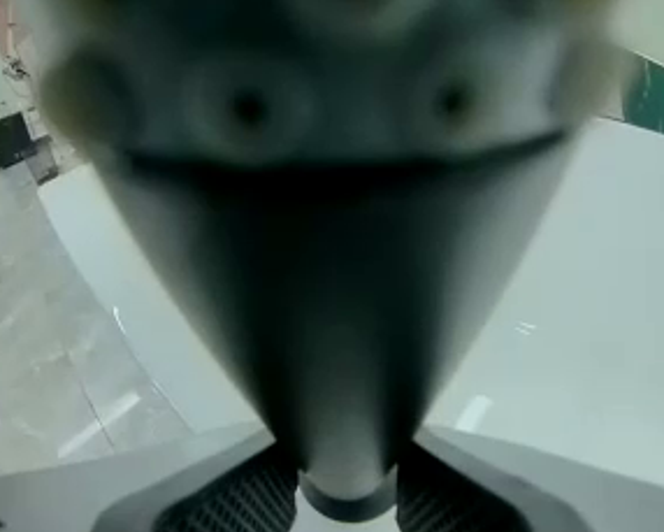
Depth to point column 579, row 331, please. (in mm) ~622 mm.
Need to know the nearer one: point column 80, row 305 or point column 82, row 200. Point column 82, row 200.
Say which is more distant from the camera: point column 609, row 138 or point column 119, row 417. Point column 119, row 417.
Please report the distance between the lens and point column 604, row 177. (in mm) ~561 mm.
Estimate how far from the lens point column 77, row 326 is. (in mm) ~1062 mm.
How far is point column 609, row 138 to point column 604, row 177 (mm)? ~77 mm.
